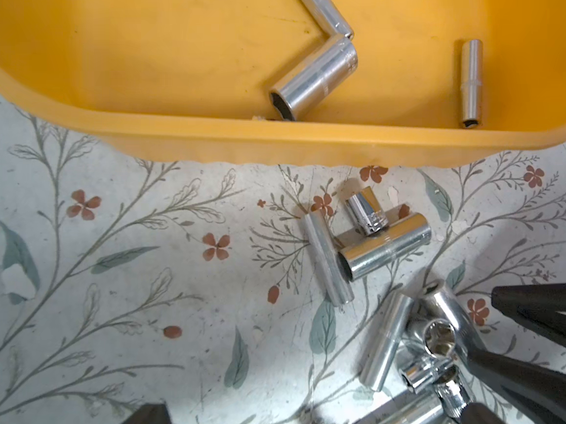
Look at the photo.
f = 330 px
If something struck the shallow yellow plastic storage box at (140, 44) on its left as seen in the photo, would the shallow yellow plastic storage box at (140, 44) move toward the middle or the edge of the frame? The middle
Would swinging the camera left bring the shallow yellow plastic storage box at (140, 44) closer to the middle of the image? Yes
